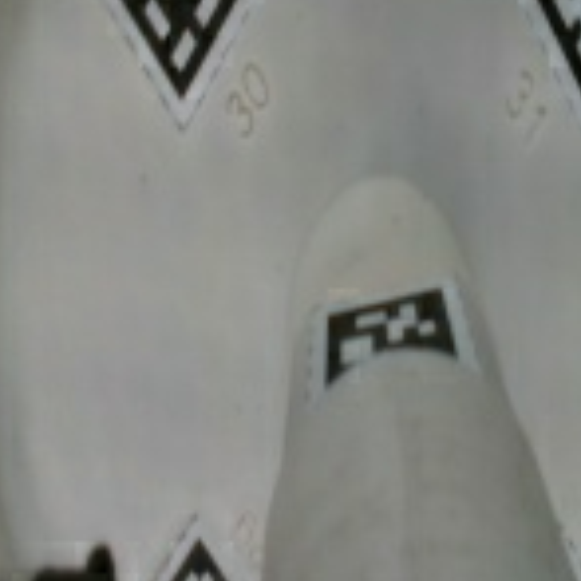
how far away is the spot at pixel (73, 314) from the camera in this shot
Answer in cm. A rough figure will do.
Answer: That's 15 cm.
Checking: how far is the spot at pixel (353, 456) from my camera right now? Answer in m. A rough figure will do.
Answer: Approximately 0.07 m.
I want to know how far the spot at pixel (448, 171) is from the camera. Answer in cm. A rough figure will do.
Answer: About 14 cm from the camera.
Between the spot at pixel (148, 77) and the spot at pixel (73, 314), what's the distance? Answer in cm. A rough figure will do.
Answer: Around 4 cm, point to point.
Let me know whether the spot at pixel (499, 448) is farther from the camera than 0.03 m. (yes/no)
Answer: yes
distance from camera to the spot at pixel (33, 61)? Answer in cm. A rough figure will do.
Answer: It's 14 cm away.
